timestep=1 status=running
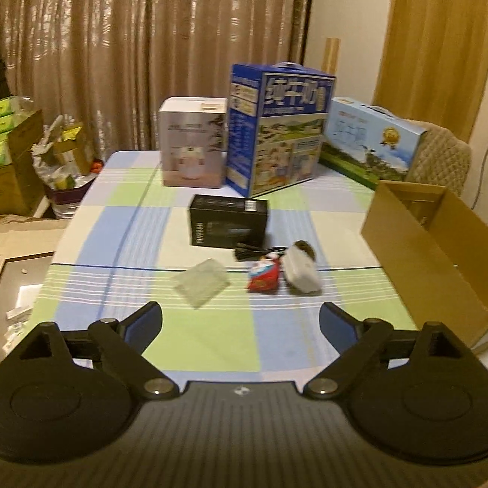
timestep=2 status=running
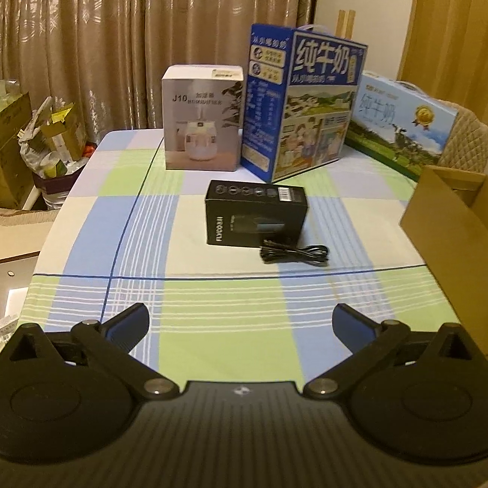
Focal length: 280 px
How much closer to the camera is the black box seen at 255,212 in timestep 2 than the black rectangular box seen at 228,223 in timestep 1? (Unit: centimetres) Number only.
10.3
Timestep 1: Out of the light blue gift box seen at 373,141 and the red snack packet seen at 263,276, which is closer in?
red snack packet
